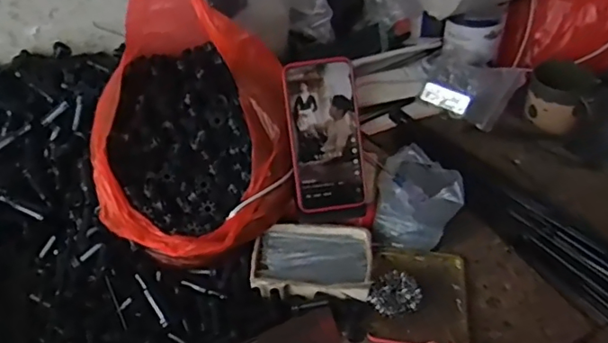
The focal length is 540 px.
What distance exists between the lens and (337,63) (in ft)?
1.952

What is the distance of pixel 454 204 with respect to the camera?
62.4 cm

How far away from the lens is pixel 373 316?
1.865ft

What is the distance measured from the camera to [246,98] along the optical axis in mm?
619

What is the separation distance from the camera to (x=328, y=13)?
818mm

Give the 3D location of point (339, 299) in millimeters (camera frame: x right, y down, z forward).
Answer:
(37, 135, 571)

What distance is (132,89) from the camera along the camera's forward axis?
0.623 meters

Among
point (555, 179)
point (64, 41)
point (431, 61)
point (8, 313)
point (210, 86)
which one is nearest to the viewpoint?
point (8, 313)

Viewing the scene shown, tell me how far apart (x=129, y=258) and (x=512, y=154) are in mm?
519

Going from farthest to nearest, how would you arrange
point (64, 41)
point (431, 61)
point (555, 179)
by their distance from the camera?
point (431, 61) → point (64, 41) → point (555, 179)

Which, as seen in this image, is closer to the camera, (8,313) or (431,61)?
(8,313)

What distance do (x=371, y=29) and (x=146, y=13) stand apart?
38.3cm

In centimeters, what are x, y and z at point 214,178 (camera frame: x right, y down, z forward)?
(-9.9, 0.8, 59.4)

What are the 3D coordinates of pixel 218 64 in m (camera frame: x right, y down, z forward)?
(-0.103, -0.128, 0.651)

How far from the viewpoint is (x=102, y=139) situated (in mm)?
570

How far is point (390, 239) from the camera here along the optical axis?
25.00 inches

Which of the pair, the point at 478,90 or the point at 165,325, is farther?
the point at 478,90

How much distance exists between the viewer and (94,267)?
557 mm

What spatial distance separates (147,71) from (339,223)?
28.7cm

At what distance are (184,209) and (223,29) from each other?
0.658ft

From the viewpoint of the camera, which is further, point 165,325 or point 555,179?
point 555,179

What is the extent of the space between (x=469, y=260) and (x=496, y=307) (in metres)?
0.069

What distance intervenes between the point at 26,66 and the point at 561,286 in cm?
71.5
